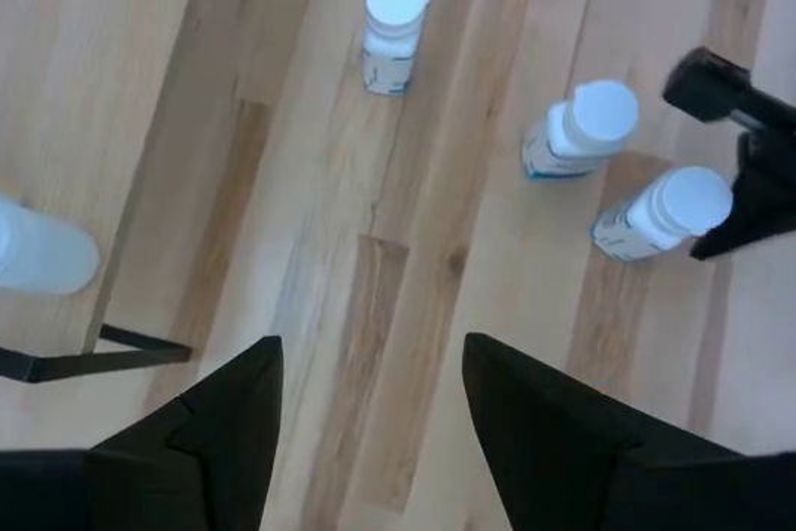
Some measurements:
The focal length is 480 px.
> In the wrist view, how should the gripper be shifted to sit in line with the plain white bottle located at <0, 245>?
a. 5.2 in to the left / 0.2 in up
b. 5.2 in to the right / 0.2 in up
a.
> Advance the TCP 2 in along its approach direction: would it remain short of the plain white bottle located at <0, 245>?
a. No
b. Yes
b.
